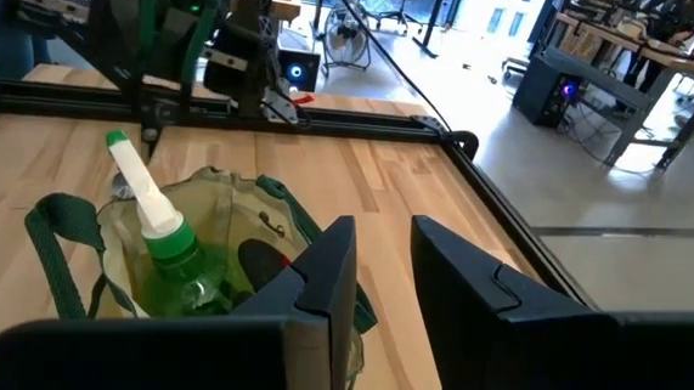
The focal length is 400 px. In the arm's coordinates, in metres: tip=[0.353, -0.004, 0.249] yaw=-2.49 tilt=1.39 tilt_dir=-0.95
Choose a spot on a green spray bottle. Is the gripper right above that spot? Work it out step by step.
Green spray bottle: at (165, 244)
Where the gripper would land: below the picture
Offset right in the picture ≈ -0.112 m
Offset up in the picture ≈ 0.106 m
Picture right, in the arm's axes = (cos(yaw), sin(yaw)) = (cos(-2.49), sin(-2.49)) = (-0.795, -0.606)
Picture up, in the arm's axes = (-sin(yaw), cos(yaw)) = (0.606, -0.795)
Move = offset right · picture right + offset up · picture up = -0.112 · (-0.795, -0.606) + 0.106 · (0.606, -0.795) = (0.153, -0.016) m
Goal = tip + move = (0.353, -0.004) + (0.153, -0.016) = (0.506, -0.020) m
Distance to move = √(0.153² + (-0.016)²) = 0.154 m
Lined up (within 0.02 m)? 0.154 ≥ 0.02, so no
